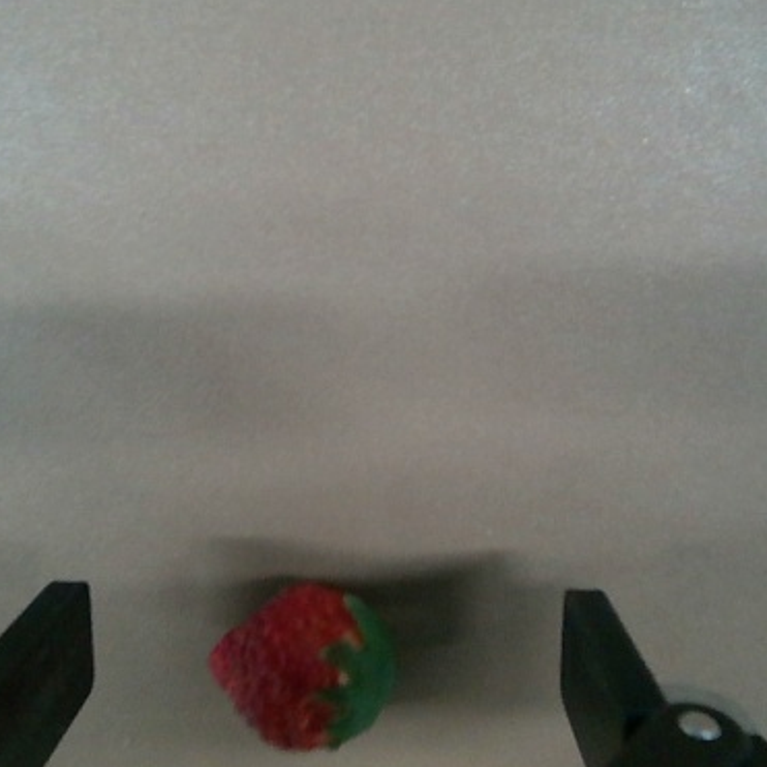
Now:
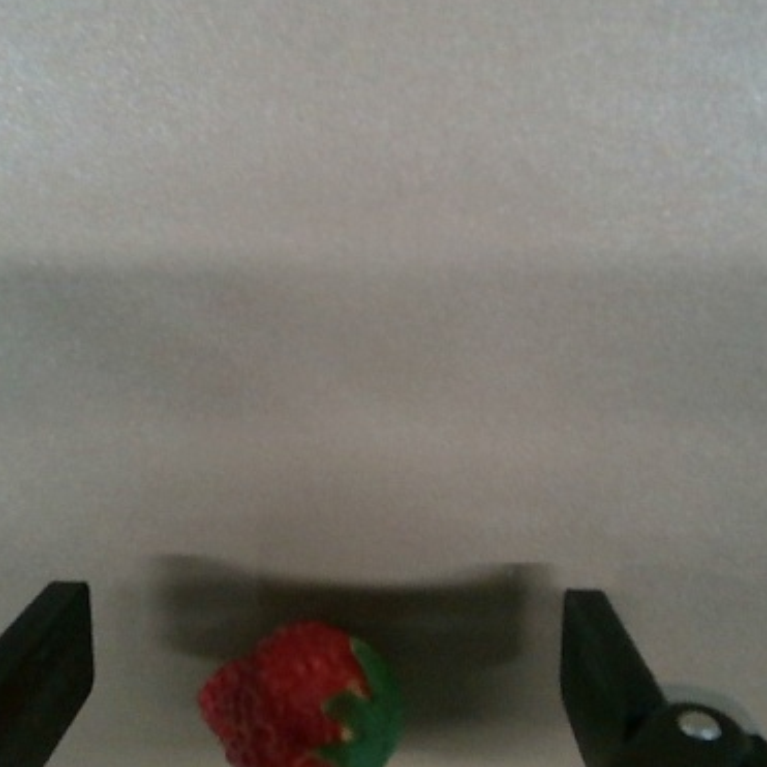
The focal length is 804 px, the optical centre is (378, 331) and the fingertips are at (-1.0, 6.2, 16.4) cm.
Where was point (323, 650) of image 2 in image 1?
[320, 607]
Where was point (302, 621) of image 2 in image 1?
[301, 584]
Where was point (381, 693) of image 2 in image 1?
[374, 642]
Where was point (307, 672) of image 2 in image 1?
[305, 626]
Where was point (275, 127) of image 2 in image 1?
[256, 136]
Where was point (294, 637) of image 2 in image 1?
[294, 598]
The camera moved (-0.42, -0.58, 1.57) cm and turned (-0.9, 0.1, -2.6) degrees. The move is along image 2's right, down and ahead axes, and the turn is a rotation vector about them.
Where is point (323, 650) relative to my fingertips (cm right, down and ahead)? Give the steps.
In image 1: (320, 607)
Lens distortion: small
Without the rotation = (320, 607) rotated by (0.9, -0.1, 2.6) degrees = (307, 590)
Shift in y = 590 - 650 = -60 px
Pixels from centre = 590 - 331 = 259 px
Depth = (focal length * move down - pixels from centre * move ahead) / shift = (804 * (-0.58) - 259 * 1.57) / (-60) = (-466.32 - 406.63) / (-60) = -872.95 / (-60) = 14.5 cm
Right of the camera = (x - centre x) * depth / focal length = (323 - 378) * 14.5 / 804 = -1.0 cm
Down from the camera = (y - centre y) * depth / focal length = (650 - 331) * 14.5 / 804 = 5.8 cm
From the fingertips = (right, down, depth) - fingertips = (-1.0, 5.8, 14.5) - (-1.0, 6.2, 16.4) = (0.0, -0.4, -1.9) cm
Between the fingers? yes
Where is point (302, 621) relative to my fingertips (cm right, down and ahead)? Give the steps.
In image 1: (301, 584)
Lens distortion: small
Without the rotation = (301, 584) rotated by (0.9, -0.1, 2.6) degrees = (289, 566)
Shift in y = 566 - 621 = -55 px
Pixels from centre = 566 - 331 = 235 px
Depth = (focal length * move down - pixels from centre * move ahead) / shift = (804 * (-0.58) - 235 * 1.57) / (-55) = (-466.32 - 368.95) / (-55) = -835.27 / (-55) = 15.2 cm
Right of the camera = (x - centre x) * depth / focal length = (302 - 378) * 15.2 / 804 = -1.4 cm
Down from the camera = (y - centre y) * depth / focal length = (621 - 331) * 15.2 / 804 = 5.5 cm
From the fingertips = (right, down, depth) - fingertips = (-1.4, 5.5, 15.2) - (-1.0, 6.2, 16.4) = (-0.4, -0.7, -1.2) cm
Between the fingers? yes
